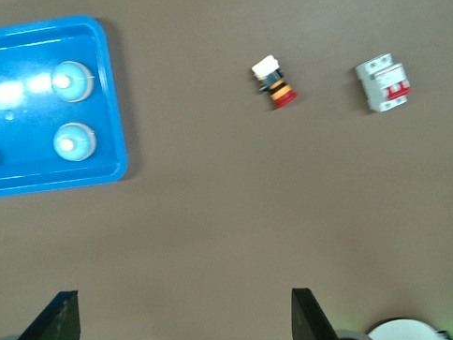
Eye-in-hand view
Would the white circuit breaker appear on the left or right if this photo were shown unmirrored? Right.
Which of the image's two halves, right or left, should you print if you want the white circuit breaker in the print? Right.
